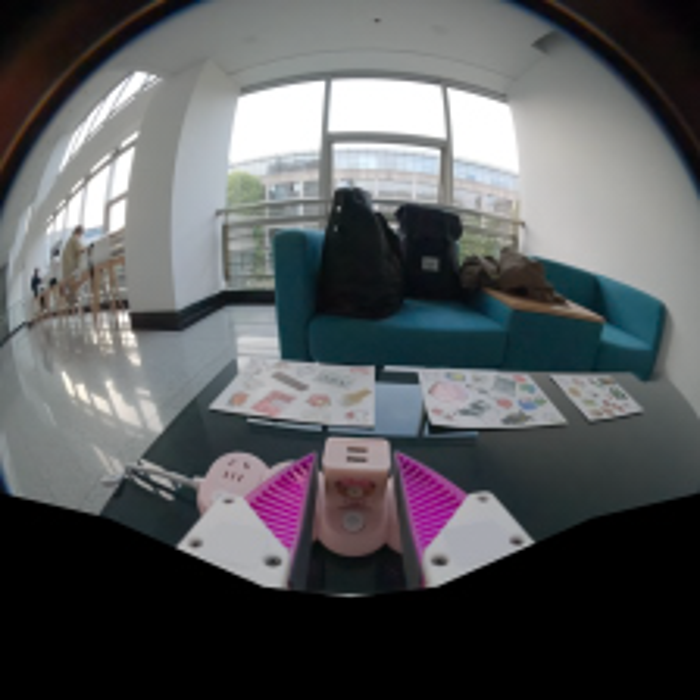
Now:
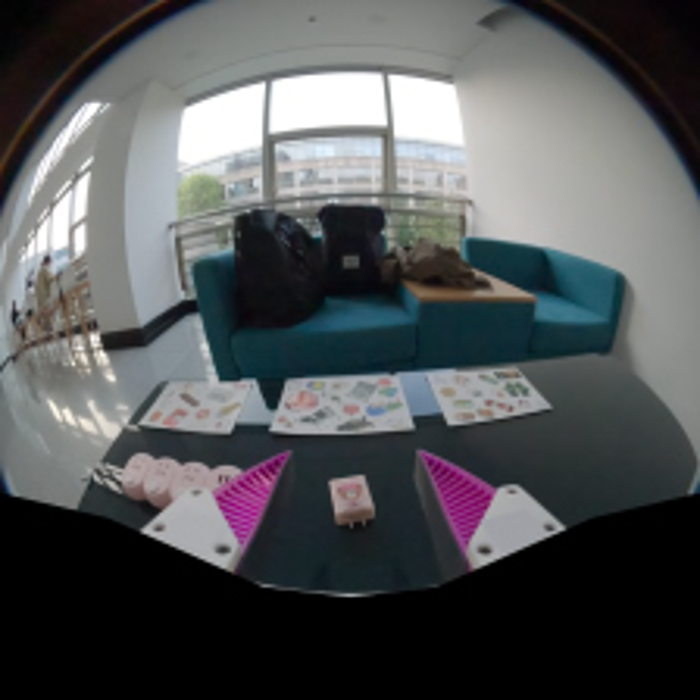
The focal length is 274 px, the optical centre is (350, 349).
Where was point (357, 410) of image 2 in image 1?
[511, 405]
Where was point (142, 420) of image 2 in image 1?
[214, 402]
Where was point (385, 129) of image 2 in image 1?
[444, 142]
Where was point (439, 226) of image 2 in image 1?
[488, 245]
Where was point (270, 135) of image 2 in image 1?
[329, 134]
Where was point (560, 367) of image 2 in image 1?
[635, 379]
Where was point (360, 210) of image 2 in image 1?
[439, 215]
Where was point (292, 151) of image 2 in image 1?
[350, 153]
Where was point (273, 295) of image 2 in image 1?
[365, 282]
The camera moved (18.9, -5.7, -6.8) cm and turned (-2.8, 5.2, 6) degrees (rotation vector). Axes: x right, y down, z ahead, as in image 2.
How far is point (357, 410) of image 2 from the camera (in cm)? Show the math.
In image 1: (511, 405)
Lens distortion: too large to triangulate
Estimated depth ~ 42.1 cm
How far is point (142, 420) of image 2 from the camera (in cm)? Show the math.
In image 1: (214, 402)
Lens distortion: too large to triangulate
Estimated depth ~ 38.5 cm
